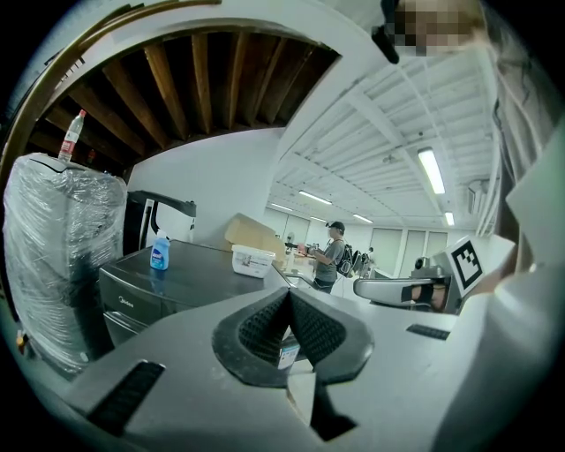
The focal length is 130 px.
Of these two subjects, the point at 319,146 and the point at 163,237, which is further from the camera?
the point at 319,146

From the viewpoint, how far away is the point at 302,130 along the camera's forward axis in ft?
4.956

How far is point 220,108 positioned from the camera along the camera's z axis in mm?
1005

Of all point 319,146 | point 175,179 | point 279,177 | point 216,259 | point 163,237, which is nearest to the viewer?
point 163,237

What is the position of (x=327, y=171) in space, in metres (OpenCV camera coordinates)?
(0.937, -1.178, 2.797)

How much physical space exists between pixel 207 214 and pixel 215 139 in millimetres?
932

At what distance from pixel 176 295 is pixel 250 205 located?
5.101 ft

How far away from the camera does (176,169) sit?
3.995 feet

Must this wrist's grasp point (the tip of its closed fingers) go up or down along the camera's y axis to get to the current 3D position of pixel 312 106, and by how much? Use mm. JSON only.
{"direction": "up", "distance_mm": 1279}

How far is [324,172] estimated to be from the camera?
2790 millimetres

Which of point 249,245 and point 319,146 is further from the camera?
point 319,146

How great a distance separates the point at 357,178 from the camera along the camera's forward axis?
2.714 meters

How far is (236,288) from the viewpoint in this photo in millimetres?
355

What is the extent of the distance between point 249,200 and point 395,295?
1729 millimetres

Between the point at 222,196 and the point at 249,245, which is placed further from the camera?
the point at 222,196

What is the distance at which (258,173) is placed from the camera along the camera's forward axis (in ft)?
5.541

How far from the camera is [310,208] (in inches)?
206.11

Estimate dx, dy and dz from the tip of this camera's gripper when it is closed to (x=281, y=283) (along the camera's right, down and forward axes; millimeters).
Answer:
(-23, 171, 365)

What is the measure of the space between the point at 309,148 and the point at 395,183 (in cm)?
199.0

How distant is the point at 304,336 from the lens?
0.076 m

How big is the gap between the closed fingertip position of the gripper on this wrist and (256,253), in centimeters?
37.8

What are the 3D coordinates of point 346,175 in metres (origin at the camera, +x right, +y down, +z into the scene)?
(1.377, -1.103, 2.744)

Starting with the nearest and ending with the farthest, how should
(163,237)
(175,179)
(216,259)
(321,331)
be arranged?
(321,331) < (163,237) < (216,259) < (175,179)

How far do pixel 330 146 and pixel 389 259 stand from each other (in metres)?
4.980

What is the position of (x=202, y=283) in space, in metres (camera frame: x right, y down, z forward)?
(-0.229, 0.166, 0.319)

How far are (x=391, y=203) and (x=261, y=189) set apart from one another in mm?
3734

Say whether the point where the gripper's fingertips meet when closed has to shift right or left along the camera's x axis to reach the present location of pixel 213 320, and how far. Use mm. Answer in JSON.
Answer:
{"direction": "left", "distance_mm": 44}
